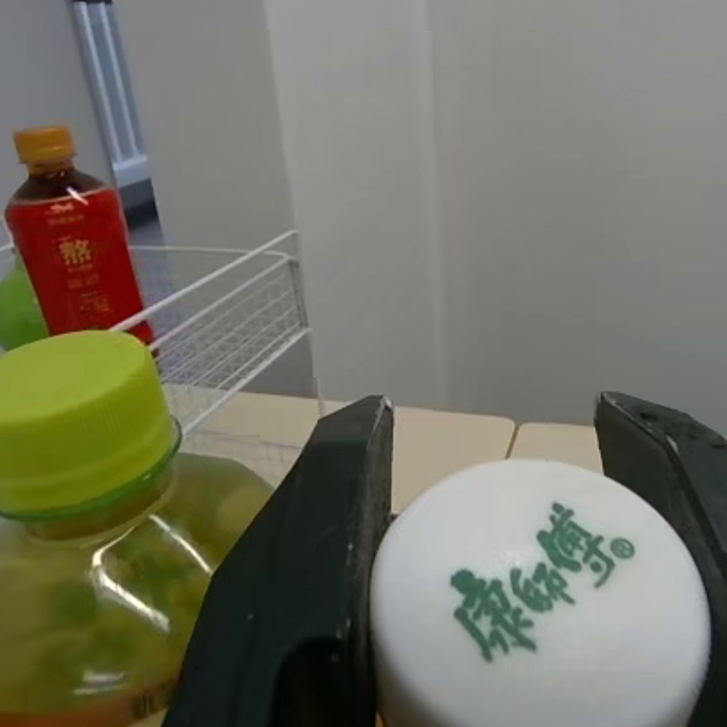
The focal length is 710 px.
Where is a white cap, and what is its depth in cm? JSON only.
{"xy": [538, 610], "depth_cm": 6.2}
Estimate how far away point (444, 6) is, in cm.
84.2
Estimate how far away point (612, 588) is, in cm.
6.3
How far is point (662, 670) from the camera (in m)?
0.060
